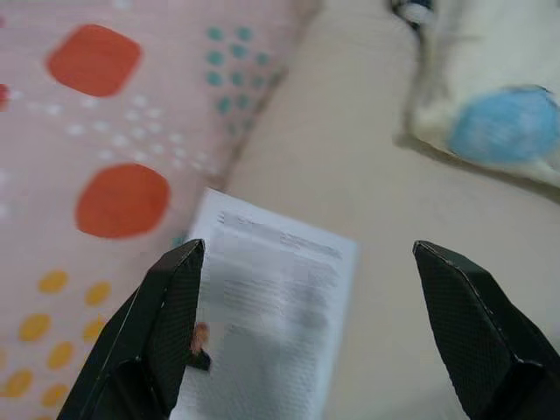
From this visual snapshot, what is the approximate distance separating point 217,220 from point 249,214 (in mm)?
29

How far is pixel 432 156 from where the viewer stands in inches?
14.42

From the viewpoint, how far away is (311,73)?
42.2 cm

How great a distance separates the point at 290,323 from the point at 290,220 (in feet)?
0.289

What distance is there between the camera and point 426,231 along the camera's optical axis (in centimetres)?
33.2

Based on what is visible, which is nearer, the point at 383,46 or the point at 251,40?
the point at 251,40

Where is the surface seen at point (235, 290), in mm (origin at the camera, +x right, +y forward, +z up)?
(-36, 287, -69)

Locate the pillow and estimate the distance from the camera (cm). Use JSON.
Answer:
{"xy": [104, 157], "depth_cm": 24.9}

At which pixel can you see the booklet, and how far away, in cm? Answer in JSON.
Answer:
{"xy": [270, 306], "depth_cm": 29.0}

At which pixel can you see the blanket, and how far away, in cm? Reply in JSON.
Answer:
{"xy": [175, 79], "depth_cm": 28.3}

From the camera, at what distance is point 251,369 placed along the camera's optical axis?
274mm

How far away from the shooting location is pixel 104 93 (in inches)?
10.30

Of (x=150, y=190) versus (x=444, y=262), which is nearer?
(x=444, y=262)

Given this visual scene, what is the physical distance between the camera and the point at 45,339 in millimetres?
215

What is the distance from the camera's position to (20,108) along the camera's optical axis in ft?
0.809

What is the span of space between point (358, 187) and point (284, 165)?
0.077 m

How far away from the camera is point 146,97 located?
0.270m

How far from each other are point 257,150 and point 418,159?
16.7cm

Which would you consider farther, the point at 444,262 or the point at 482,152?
the point at 482,152

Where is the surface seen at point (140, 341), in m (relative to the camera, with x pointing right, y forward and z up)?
(-0.027, 0.069, -0.027)
